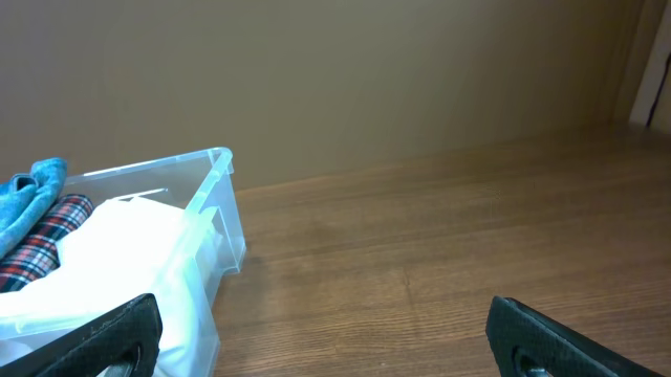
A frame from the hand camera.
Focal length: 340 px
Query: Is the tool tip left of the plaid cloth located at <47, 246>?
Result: No
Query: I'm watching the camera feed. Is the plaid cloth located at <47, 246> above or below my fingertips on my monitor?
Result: Above
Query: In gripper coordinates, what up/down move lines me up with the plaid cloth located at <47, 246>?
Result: Down: 12.0 centimeters
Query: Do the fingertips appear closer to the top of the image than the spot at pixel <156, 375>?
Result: Yes
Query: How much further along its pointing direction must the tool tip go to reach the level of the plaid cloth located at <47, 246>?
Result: 20.4 centimeters
